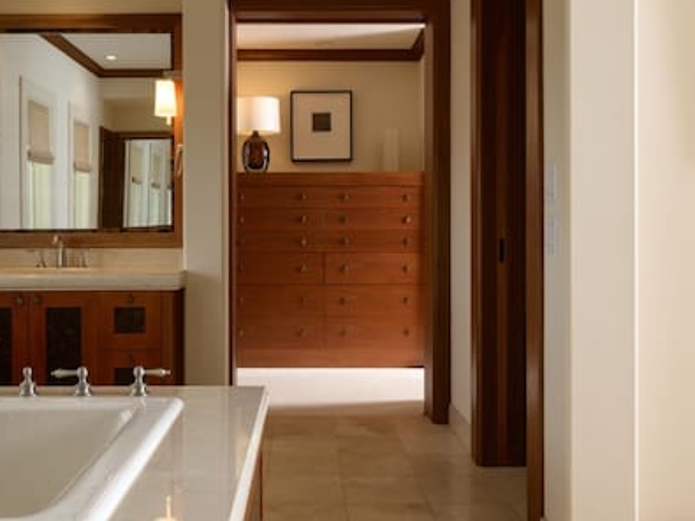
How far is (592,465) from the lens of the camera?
2.47m

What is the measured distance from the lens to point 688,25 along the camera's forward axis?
2.58 meters

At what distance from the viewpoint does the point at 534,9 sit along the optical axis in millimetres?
2714

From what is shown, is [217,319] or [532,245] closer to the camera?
[532,245]

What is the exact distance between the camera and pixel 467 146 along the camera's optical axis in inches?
157

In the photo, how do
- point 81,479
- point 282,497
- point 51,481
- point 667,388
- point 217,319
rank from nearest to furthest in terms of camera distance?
point 81,479 < point 51,481 < point 667,388 < point 282,497 < point 217,319

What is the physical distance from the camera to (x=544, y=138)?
8.81ft

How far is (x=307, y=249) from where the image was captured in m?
6.10

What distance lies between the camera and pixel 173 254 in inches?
170

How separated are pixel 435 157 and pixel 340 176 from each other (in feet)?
5.60

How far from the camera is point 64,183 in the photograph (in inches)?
169

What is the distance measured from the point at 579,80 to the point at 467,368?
1886 millimetres

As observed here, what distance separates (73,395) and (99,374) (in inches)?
72.7

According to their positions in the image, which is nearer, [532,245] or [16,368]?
[532,245]

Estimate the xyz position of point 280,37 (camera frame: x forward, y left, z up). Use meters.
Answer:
(6.37, 0.49, 1.62)

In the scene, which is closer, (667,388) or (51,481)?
(51,481)

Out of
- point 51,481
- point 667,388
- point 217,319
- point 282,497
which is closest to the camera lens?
point 51,481

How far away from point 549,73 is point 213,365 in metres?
2.09

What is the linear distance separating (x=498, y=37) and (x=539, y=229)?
46.6 inches

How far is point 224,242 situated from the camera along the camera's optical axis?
4.06 meters

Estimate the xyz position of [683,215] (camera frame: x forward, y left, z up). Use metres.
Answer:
(2.61, -0.96, 0.13)

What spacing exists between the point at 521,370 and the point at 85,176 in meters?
2.26

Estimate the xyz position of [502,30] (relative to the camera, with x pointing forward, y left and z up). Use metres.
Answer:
(3.60, -0.62, 0.93)
